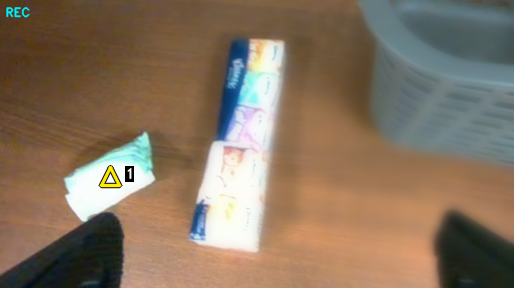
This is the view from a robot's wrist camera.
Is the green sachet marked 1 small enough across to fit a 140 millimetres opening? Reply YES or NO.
YES
